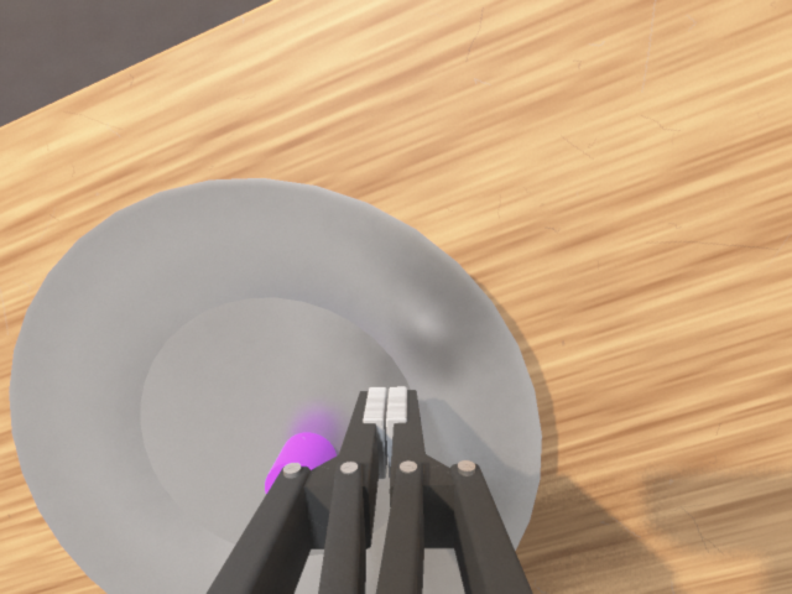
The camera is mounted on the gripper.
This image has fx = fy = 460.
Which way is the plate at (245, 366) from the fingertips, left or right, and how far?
0.062 m left
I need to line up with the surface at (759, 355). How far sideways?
0.147 m right
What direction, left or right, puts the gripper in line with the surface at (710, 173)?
right
